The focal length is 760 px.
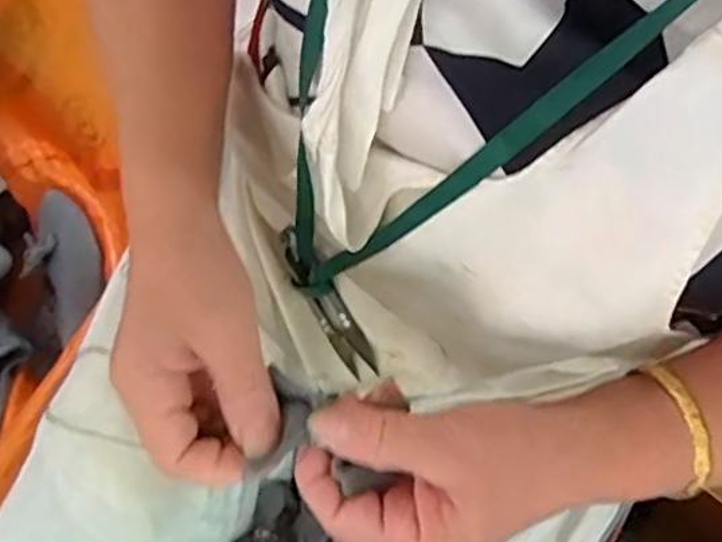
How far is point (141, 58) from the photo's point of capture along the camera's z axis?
355 mm

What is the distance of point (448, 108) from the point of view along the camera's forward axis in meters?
0.274

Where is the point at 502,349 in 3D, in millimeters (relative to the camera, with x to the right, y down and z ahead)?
(65, 36, 353)

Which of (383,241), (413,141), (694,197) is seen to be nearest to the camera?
(694,197)

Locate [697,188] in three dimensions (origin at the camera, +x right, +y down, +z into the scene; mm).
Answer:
(99, -24, 230)

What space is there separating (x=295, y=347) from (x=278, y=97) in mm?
154

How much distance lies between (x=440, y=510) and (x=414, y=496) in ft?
0.039

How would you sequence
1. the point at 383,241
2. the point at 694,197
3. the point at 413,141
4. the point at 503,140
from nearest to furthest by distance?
1. the point at 694,197
2. the point at 503,140
3. the point at 413,141
4. the point at 383,241

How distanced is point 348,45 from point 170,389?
0.508 ft

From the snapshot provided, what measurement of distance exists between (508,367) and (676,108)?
0.170 metres

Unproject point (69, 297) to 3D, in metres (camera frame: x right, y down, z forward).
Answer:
(-0.293, 0.028, 0.751)

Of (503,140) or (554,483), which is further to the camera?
(554,483)

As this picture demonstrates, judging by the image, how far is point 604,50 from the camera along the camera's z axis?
0.228 meters

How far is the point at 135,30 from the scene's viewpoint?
1.167ft

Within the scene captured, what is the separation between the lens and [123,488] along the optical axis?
41.6 cm

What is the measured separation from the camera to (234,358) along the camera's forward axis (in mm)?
321

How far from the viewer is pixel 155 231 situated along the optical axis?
0.340 m

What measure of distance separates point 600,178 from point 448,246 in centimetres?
8.7

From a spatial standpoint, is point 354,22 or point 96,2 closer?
point 354,22

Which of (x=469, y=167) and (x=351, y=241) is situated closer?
(x=469, y=167)

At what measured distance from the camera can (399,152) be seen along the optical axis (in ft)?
0.999

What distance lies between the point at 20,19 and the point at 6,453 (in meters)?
0.480

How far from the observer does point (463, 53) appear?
0.828 ft
